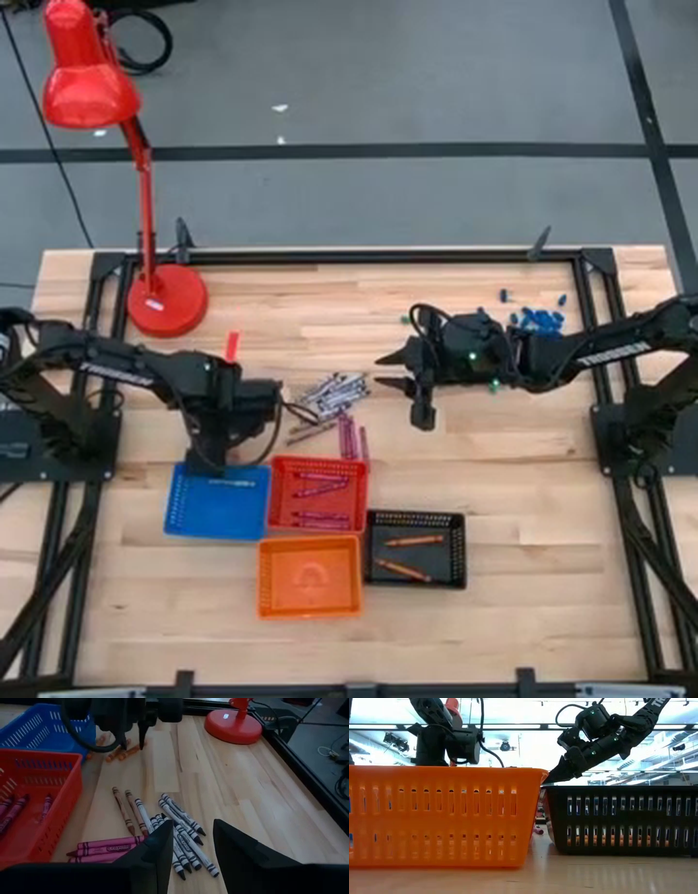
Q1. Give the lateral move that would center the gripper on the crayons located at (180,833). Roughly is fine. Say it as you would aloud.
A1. left: seven millimetres

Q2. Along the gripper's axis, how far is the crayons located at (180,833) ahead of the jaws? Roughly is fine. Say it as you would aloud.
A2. one hundred seven millimetres

